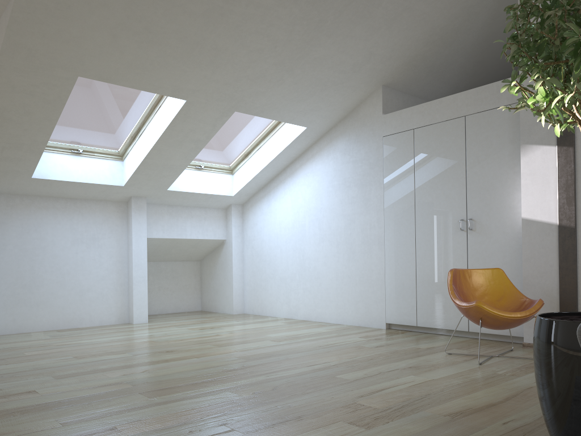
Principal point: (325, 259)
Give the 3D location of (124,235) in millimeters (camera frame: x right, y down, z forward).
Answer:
(-2736, -334, 6862)

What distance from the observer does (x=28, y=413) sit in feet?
8.96

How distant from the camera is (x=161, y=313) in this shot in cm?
809

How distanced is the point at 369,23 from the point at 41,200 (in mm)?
4407

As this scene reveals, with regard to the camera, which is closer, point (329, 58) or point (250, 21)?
point (250, 21)

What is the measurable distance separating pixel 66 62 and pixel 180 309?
15.5 ft

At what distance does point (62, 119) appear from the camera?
555 cm

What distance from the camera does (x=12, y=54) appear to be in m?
4.08

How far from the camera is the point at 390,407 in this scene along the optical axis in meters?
2.73

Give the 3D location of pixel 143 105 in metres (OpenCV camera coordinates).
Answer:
(-2.05, -1.75, 5.69)

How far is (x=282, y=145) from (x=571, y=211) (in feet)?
12.4

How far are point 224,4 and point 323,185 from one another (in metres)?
2.82

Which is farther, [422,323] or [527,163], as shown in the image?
[422,323]

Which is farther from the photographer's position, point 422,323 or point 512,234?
point 422,323

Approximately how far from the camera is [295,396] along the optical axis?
2983 millimetres

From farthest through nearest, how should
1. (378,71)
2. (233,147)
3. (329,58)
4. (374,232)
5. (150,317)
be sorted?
(150,317), (233,147), (374,232), (378,71), (329,58)

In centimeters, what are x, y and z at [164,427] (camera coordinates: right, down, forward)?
(-78, 82, 246)

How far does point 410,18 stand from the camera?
4.94 m

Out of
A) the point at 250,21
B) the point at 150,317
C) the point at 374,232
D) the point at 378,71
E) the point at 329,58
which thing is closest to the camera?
the point at 250,21

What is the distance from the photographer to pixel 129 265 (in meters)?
6.86

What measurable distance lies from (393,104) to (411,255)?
1.86m

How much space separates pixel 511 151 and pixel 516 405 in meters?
2.77

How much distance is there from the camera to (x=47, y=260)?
621 cm
